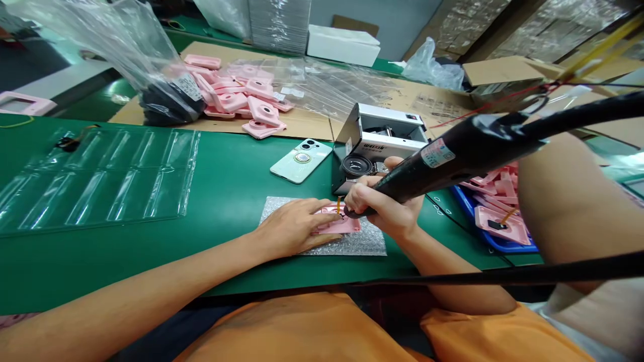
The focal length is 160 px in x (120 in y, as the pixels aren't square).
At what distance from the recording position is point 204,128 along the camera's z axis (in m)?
0.370

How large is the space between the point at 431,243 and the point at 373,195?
0.432ft

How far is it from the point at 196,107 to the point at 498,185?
0.735 metres

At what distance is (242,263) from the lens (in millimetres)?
184

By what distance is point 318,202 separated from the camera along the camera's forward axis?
10.39 inches

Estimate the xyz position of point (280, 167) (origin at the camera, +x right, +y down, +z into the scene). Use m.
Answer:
(-0.076, -0.047, 0.333)

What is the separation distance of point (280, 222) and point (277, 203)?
79mm

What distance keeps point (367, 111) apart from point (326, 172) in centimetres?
17.1

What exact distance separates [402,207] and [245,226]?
23.8 cm

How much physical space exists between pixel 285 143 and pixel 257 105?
0.394ft

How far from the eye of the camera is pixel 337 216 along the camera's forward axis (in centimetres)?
26.7

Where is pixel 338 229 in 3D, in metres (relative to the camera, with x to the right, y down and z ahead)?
(0.039, 0.106, 0.270)

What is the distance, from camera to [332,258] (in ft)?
0.822

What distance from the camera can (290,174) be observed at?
1.070 feet

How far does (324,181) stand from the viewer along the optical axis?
34.4 cm

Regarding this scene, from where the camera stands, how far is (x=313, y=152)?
14.65 inches

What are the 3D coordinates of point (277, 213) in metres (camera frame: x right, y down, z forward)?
(-0.060, 0.061, 0.240)

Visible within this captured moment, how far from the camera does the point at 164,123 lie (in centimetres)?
34.8
